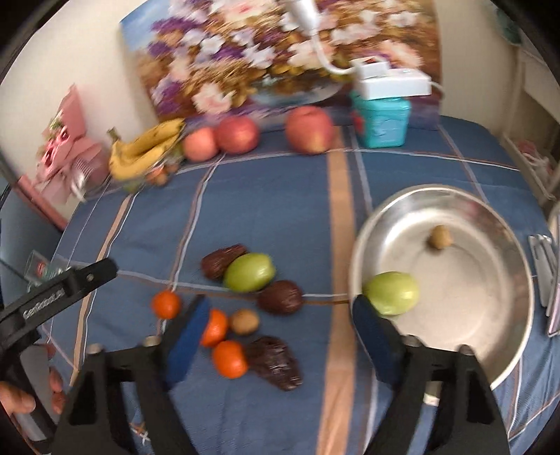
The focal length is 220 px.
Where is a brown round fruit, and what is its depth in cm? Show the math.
Position in the image: (282, 297)
Opposite edges: (280, 280), (280, 314)
Apparent size = 314 − 280 = 34 px
Real size ≈ 3.0 cm
Distance from the camera = focal length × real size / apparent size = 220 × 3.0 / 34 = 19.4 cm
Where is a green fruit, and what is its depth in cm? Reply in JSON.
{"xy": [393, 293], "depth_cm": 15.1}
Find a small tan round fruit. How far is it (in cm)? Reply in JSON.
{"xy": [244, 321], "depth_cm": 18.3}
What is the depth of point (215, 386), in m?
0.168
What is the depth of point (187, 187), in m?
0.331
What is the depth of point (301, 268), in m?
0.215
